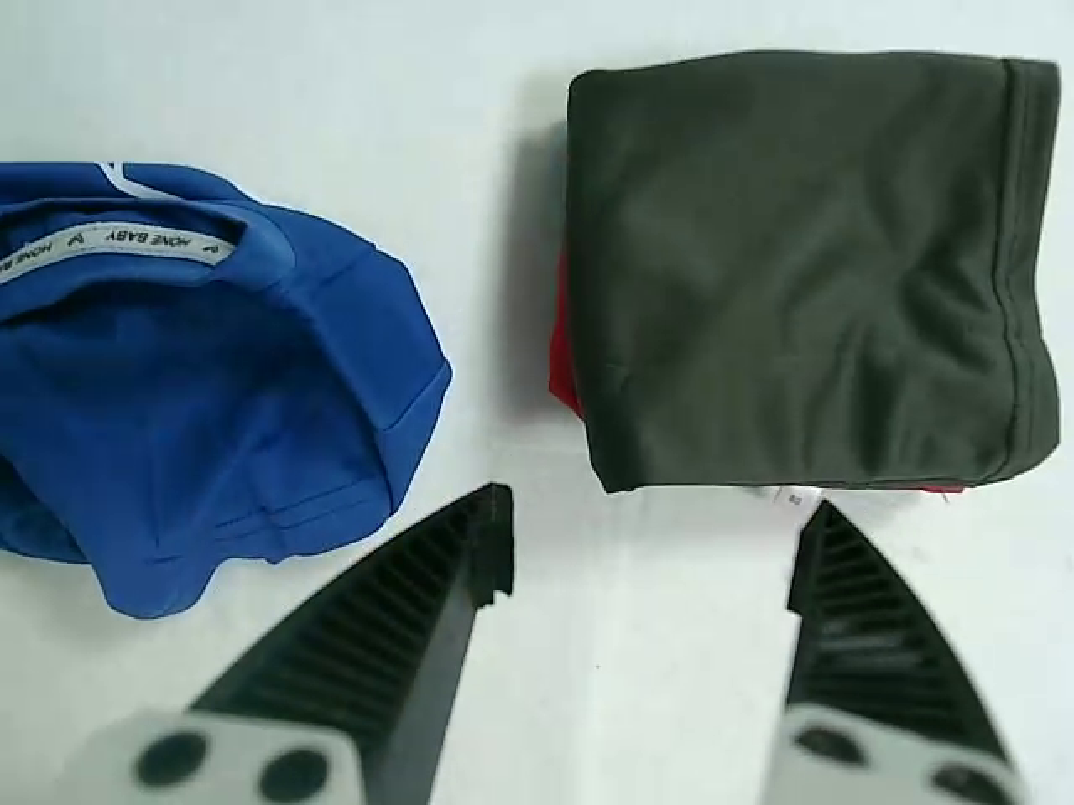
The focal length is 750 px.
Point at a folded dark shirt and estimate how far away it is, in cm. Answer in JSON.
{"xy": [806, 269], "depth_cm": 25.8}
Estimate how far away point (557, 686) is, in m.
0.28
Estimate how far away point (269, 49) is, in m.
0.30
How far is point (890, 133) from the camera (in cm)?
26.8
